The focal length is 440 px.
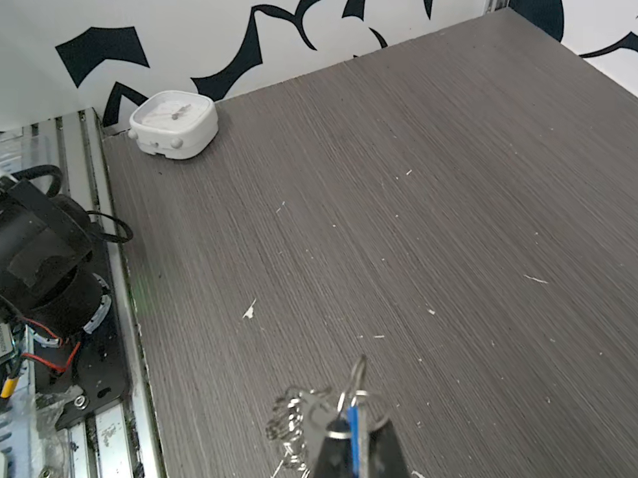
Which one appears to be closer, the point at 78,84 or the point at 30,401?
the point at 30,401

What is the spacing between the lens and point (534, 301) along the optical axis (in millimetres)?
423

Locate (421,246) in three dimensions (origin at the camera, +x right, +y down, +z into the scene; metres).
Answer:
(0.112, 0.007, 0.468)

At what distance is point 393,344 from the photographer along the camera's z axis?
16.24 inches

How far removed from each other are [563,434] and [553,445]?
1.3 centimetres

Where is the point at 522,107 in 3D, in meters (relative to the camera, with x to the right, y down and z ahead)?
(0.293, -0.178, 0.587)

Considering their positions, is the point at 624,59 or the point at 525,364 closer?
the point at 525,364

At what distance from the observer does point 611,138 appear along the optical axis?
0.542 meters

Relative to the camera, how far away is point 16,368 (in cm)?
40.2

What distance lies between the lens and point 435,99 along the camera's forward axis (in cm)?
60.6

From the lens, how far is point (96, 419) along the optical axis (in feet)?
1.308

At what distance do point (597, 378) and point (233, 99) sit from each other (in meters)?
0.542

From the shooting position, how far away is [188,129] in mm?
540

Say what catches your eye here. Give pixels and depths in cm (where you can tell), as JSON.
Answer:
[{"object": "blue-tagged key", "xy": [355, 448], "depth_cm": 8.5}, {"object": "keyring", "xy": [291, 425]}, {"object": "worktop", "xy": [504, 238], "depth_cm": 46.6}]

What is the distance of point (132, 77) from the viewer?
63.3cm

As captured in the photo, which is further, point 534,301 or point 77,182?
point 77,182

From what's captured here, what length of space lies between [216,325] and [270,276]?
0.067 m

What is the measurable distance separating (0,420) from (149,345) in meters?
0.120
